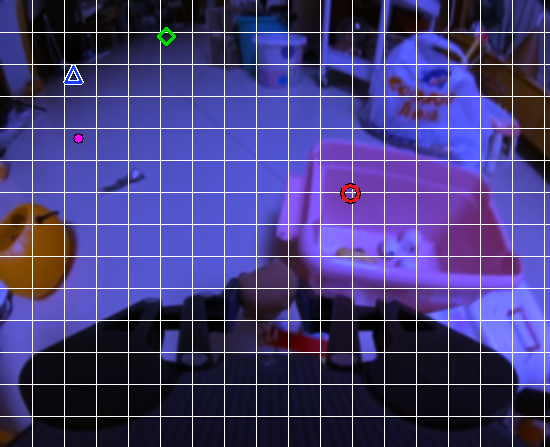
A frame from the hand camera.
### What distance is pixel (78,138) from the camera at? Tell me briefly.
The camera sees pixel (78,138) at a depth of 64.2 cm.

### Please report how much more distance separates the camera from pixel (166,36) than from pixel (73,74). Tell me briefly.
Behind pixel (73,74), at a greater camera distance, sits pixel (166,36), by 58.7 cm.

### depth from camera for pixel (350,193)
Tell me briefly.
From the viewpoint of this photo, pixel (350,193) is 34.8 cm away.

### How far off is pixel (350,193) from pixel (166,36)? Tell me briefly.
Between pixel (166,36) and pixel (350,193), the distance is 287.4 cm.

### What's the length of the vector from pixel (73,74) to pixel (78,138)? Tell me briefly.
A straight line from pixel (73,74) to pixel (78,138) would be 168.6 cm long.

